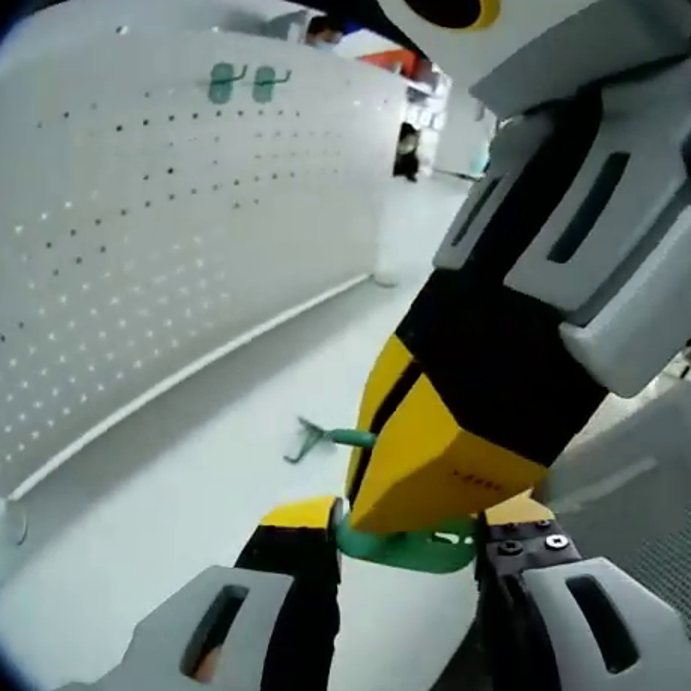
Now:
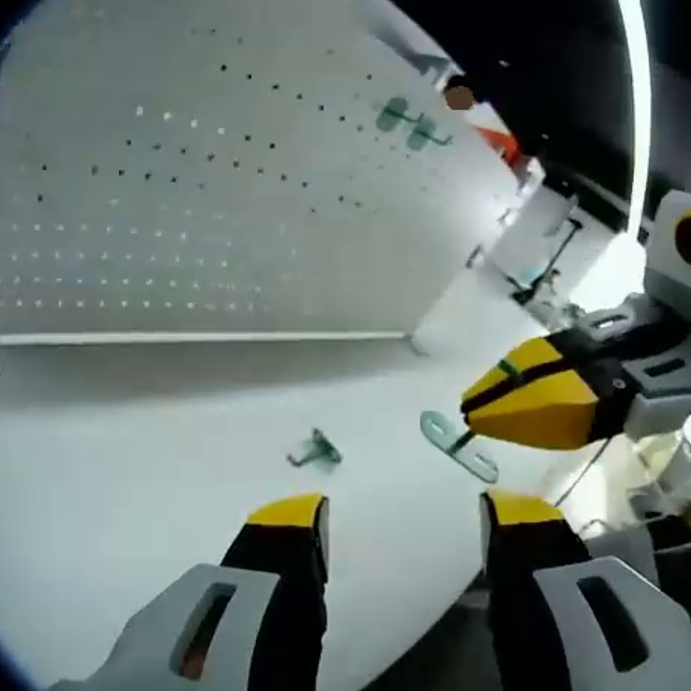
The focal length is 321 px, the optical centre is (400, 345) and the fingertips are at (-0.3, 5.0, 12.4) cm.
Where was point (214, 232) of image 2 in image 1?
[140, 280]
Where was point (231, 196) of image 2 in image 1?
[136, 241]
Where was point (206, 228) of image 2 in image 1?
[131, 280]
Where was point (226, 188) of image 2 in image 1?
[128, 238]
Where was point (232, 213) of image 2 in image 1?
[145, 254]
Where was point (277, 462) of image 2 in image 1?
[275, 466]
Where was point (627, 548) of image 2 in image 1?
[678, 413]
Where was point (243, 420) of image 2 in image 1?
[234, 440]
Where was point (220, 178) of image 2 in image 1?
[117, 232]
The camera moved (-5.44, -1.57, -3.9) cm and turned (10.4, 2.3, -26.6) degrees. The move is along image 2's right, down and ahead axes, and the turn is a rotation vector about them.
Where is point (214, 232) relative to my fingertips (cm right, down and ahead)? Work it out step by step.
In image 1: (140, 280)
Lens distortion: too large to triangulate
Depth ~ 25.5 cm
Right of the camera ~ -17.7 cm
Down from the camera ~ -10.8 cm
From the fingertips = (right, down, depth) - fingertips = (-17.7, -10.8, 25.5) - (-0.3, 5.0, 12.4) = (-17.4, -15.8, 13.1) cm
Between the fingers? no
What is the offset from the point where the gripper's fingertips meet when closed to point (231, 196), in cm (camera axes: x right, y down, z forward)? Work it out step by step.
In image 1: (136, 241)
Lens distortion: too large to triangulate
Depth ~ 24.1 cm
Right of the camera ~ -15.5 cm
Down from the camera ~ -13.7 cm
From the fingertips = (right, down, depth) - fingertips = (-15.5, -13.7, 24.1) - (-0.3, 5.0, 12.4) = (-15.2, -18.7, 11.7) cm
Between the fingers? no
